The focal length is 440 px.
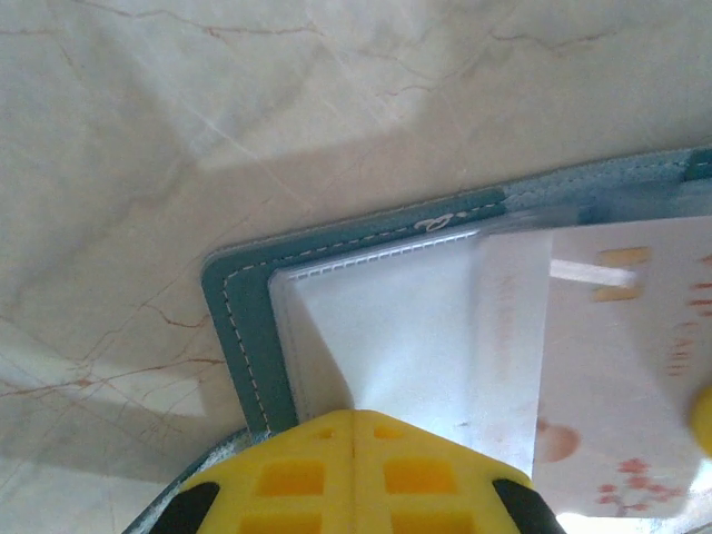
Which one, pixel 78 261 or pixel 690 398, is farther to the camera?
pixel 690 398

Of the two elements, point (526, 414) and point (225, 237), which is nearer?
point (225, 237)

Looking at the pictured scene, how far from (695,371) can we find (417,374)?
6.1cm

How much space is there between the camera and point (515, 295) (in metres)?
0.09

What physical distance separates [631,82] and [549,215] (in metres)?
0.03

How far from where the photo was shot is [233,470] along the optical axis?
66mm

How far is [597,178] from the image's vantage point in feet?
0.28

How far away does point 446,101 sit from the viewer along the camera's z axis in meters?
0.07

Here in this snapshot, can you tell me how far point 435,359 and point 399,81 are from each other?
0.178 ft

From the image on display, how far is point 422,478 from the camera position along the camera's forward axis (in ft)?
0.23

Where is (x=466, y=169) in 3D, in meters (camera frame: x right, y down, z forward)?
(0.022, -0.019, 0.082)

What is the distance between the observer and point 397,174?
0.257 feet

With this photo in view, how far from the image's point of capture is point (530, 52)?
7.6cm

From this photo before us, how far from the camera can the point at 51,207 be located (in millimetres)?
65

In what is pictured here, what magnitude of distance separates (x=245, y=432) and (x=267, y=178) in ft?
0.18

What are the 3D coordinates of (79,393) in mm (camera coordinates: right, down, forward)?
(-49, 23, 79)

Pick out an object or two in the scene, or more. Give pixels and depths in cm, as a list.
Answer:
- worktop (167,111): 6.4 cm
